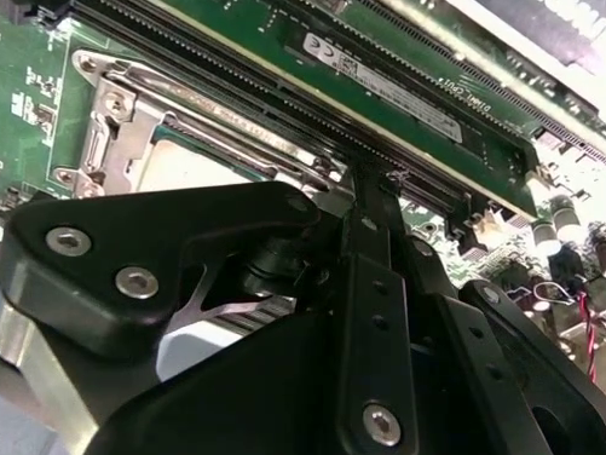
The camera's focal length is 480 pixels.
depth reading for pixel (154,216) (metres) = 0.086
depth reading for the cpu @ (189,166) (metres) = 0.162
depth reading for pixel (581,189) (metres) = 0.150
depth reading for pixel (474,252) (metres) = 0.153
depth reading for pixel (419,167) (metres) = 0.149
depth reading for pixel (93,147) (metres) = 0.167
